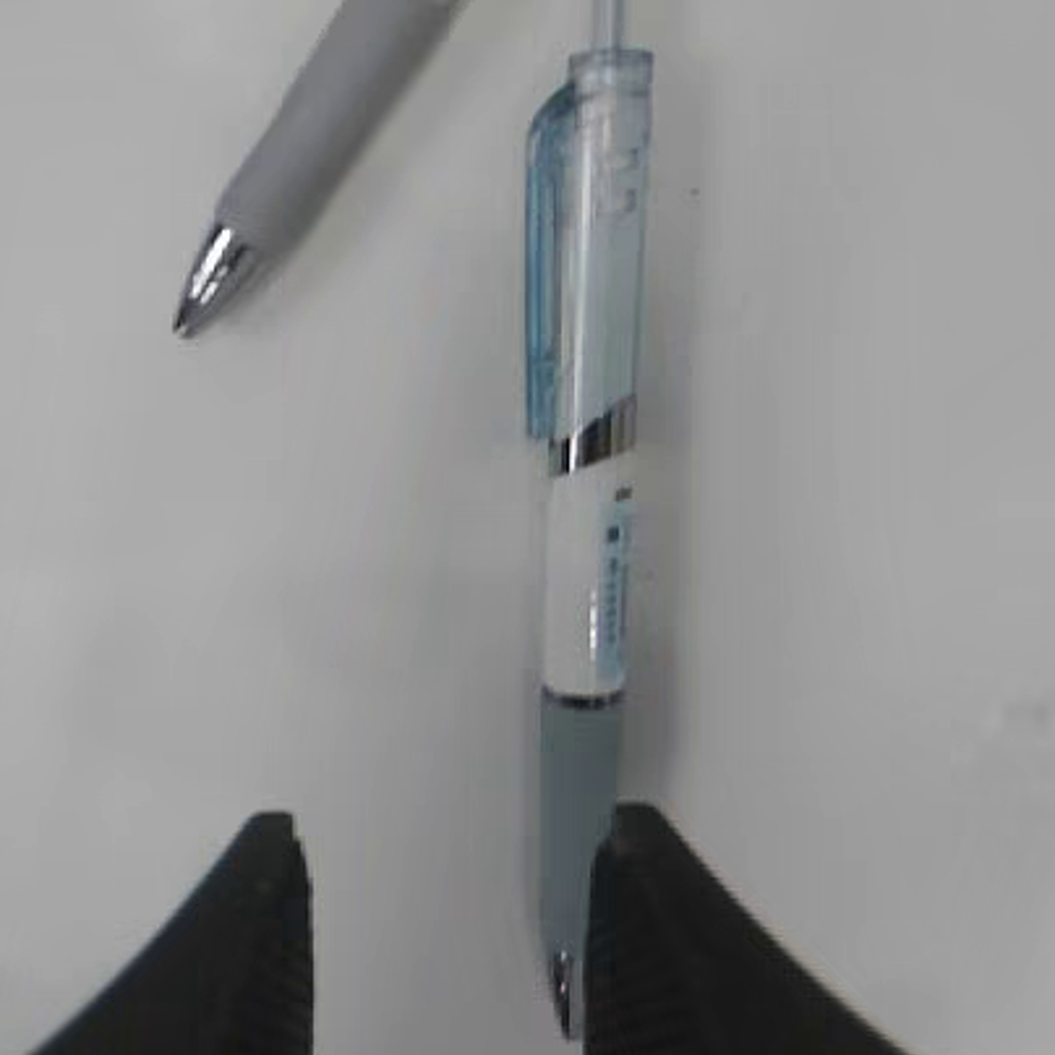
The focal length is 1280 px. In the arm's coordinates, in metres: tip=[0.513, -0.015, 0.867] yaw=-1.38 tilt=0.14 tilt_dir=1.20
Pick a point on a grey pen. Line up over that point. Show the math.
Grey pen: pixel (312, 168)
Spot straight below the gripper: (492, 581)
Gap right in the image ~ -0.024 m
Gap up in the image ~ 0.059 m
Image right, in the arm's axes = (cos(yaw), sin(yaw)) = (cos(-1.38), sin(-1.38)) = (0.190, -0.982)
Image up, in the arm's axes = (-sin(yaw), cos(yaw)) = (0.982, 0.190)
Move = gap right * image right + gap up * image up = -0.024 * (0.190, -0.982) + 0.059 * (0.982, 0.190) = (0.053, 0.035) m
Target = tip + move = (0.513, -0.015) + (0.053, 0.035) = (0.566, 0.020) m
Length of the move = sqrt(0.053**2 + 0.035**2) = 0.064 m
Already lined up (within 0.02 m)? 0.064 >= 0.02, so no
